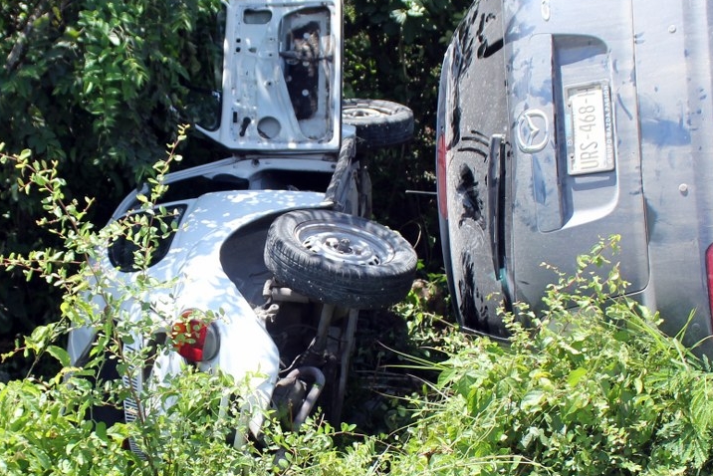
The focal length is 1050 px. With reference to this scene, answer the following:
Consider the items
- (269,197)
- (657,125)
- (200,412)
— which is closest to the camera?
(200,412)

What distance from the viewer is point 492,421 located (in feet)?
13.1

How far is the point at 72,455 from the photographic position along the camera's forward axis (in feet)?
10.9

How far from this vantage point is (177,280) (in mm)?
3354

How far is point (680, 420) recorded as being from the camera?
3.87m

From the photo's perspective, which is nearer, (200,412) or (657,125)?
(200,412)

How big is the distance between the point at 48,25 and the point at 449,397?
2.70 metres

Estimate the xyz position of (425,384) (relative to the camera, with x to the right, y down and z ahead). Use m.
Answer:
(0.30, 0.65, 4.64)

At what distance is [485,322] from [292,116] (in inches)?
61.3

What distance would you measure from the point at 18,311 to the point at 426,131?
10.6 ft

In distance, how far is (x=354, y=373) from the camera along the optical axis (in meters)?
5.34

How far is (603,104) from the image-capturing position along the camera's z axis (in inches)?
172

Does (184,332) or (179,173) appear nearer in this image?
(184,332)

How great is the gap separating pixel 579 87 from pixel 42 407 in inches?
98.3

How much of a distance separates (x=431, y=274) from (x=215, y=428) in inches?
126

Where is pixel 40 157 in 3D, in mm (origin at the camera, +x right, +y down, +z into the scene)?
(-1558, -396, 5079)

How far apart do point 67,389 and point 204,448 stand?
502 mm

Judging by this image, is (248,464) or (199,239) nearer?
(248,464)

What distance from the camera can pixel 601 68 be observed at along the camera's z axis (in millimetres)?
4396

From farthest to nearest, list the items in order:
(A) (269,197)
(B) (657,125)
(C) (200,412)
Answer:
(A) (269,197)
(B) (657,125)
(C) (200,412)

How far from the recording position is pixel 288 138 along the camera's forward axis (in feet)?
18.1

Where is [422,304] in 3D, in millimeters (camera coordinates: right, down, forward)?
(379, 392, 6219)

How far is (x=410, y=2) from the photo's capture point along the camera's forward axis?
676 centimetres
